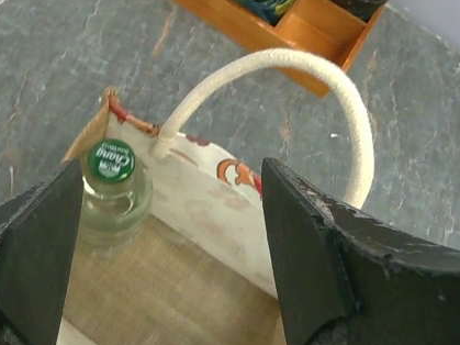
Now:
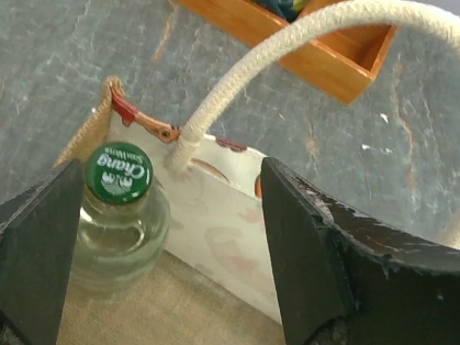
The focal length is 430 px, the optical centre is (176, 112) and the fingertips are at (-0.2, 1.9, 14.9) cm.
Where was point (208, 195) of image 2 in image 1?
[184, 175]
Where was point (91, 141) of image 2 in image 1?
[93, 135]
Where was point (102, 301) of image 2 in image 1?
[102, 253]
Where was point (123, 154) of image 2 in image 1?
[114, 148]
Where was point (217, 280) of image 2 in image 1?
[196, 242]
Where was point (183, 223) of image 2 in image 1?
[168, 196]
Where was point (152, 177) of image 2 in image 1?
[135, 164]
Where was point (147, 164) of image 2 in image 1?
[131, 155]
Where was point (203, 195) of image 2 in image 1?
[181, 175]
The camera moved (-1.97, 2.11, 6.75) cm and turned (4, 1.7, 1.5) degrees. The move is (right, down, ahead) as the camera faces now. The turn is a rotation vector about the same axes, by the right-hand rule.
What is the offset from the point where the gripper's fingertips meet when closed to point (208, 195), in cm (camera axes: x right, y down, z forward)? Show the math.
Match in image 1: (184, 175)
Lens distortion: small
With the camera's turn undone = (184, 175) rotated by (-4, -1.7, -1.5) degrees = (173, 206)
Shift in x = 173 − 208 = -35 px
Pixels from centre = 173 − 176 = -3 px
Depth = (focal length × move right − pixels from centre × move ahead) / shift = (430 × (-1.97) − (-3) × 6.75) / (-35) = (-847.1 − (-20.25)) / (-35) = -826.85 / (-35) = 23.6 cm
Right of the camera = (x − centre x) × depth / focal length = (208 − 176) × 23.6 / 430 = 1.8 cm
Down from the camera = (y − centre y) × depth / focal length = (195 − 112) × 23.6 / 430 = 4.6 cm
From the fingertips = (right, down, depth) − fingertips = (1.8, 4.6, 23.6) − (-0.2, 1.9, 14.9) = (2.0, 2.7, 8.7) cm
Between the fingers? no
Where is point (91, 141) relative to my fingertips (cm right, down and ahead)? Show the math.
Match in image 1: (93, 135)
Lens distortion: small
With the camera's turn undone = (93, 135) rotated by (-4, -1.7, -1.5) degrees = (80, 168)
Shift in y = 168 − 141 = 27 px
Pixels from centre = 168 − 112 = 56 px
Depth = (focal length × move down − pixels from centre × move ahead) / shift = (430 × 2.11 − 56 × 6.75) / 27 = (907.3 − 378) / 27 = 529.3 / 27 = 19.6 cm
Right of the camera = (x − centre x) × depth / focal length = (91 − 176) × 19.6 / 430 = -3.9 cm
Down from the camera = (y − centre y) × depth / focal length = (141 − 112) × 19.6 / 430 = 1.3 cm
From the fingertips = (right, down, depth) − fingertips = (-3.9, 1.3, 19.6) − (-0.2, 1.9, 14.9) = (-3.7, -0.6, 4.7) cm
Between the fingers? no
